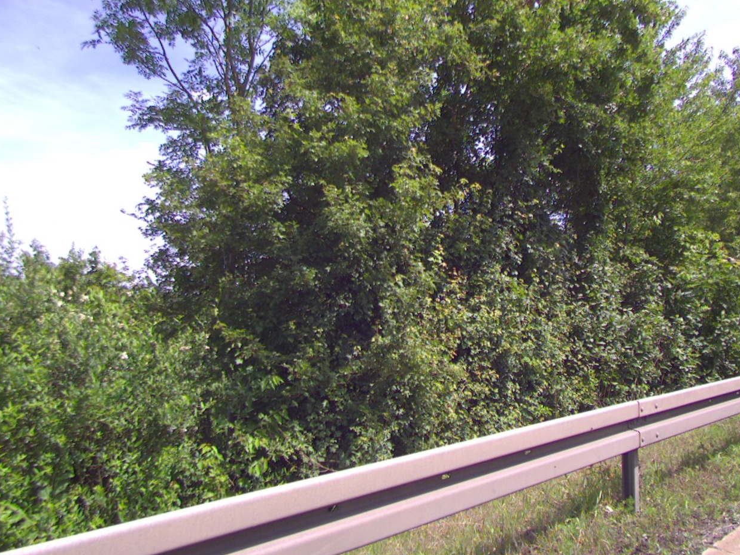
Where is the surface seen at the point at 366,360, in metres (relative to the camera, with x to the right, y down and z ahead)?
(-0.03, 0.71, 5.26)

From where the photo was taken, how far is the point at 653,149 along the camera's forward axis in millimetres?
11451

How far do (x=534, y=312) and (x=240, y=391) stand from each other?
3.95 m

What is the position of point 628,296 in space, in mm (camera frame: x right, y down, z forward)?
(4698, 336, 10878)

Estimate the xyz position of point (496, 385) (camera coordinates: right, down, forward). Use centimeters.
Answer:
(146, 121, 689)

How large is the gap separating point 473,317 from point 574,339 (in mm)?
1999

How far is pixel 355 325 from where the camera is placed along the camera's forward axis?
625 centimetres

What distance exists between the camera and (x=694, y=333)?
400 inches

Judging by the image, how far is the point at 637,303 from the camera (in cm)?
1043

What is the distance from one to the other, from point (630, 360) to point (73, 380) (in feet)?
23.2

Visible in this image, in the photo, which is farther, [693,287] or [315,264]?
[693,287]

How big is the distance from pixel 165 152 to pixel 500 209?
4035 millimetres

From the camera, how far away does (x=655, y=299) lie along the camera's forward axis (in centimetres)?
1009

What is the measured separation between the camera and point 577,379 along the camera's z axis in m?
7.46

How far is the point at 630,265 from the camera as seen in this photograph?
10.6 meters

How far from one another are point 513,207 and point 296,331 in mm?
3576

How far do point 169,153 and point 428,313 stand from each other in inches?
132

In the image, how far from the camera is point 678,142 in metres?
10.8

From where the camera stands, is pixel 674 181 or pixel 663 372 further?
pixel 674 181

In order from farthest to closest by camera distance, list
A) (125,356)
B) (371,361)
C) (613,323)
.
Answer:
(613,323) → (371,361) → (125,356)

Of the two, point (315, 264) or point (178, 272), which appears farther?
point (178, 272)

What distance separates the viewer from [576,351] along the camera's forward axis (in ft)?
27.4

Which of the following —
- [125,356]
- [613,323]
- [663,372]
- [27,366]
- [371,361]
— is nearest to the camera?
[27,366]
